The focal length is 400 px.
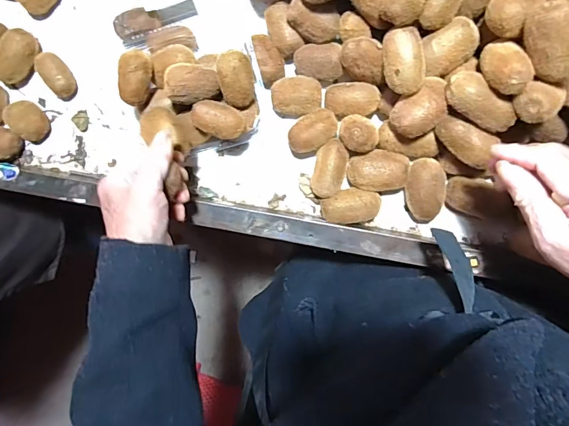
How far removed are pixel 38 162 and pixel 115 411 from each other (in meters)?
0.360

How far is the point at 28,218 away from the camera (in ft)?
2.200

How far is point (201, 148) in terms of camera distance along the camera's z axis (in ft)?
1.619

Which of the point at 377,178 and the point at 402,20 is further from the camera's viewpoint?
the point at 377,178

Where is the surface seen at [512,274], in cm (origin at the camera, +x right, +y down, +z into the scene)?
(24.8, 6.4, 44.5)

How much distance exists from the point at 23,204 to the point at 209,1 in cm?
49.0

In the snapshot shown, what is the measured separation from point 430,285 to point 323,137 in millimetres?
191

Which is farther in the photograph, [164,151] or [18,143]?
[18,143]

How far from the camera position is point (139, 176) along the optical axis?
14.14 inches

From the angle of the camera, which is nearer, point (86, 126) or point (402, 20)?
point (402, 20)

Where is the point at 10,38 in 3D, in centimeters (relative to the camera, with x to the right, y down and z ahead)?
(-35.0, -22.5, 48.5)

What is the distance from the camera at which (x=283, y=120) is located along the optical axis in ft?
1.569

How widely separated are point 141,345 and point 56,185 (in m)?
0.269

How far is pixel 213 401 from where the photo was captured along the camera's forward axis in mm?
1230

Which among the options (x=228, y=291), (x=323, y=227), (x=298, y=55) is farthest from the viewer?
(x=228, y=291)

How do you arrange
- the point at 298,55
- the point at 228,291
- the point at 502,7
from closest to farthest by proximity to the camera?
the point at 502,7
the point at 298,55
the point at 228,291

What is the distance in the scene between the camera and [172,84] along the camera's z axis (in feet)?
1.328

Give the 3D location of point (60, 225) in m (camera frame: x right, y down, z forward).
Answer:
(-0.403, 0.018, 0.734)

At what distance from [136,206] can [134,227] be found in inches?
0.74

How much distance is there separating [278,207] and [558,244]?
0.958 ft

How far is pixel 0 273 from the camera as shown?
0.635 m

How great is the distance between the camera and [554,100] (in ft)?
1.144

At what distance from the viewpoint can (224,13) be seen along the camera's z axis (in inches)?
18.36
